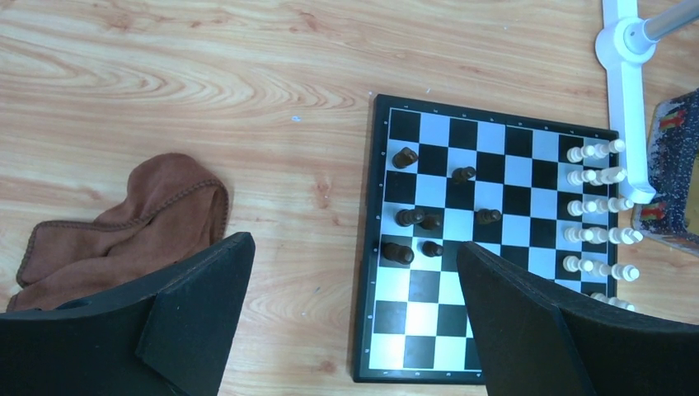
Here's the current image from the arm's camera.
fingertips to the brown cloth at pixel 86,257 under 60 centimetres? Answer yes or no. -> Yes
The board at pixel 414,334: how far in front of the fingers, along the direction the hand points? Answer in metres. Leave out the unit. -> 0.041
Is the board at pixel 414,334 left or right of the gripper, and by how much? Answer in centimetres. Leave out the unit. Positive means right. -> 5.6
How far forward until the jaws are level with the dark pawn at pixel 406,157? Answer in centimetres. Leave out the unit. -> 15.8
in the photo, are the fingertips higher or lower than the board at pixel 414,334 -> Higher
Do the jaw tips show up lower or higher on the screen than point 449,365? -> Higher
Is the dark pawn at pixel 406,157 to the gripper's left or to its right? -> right
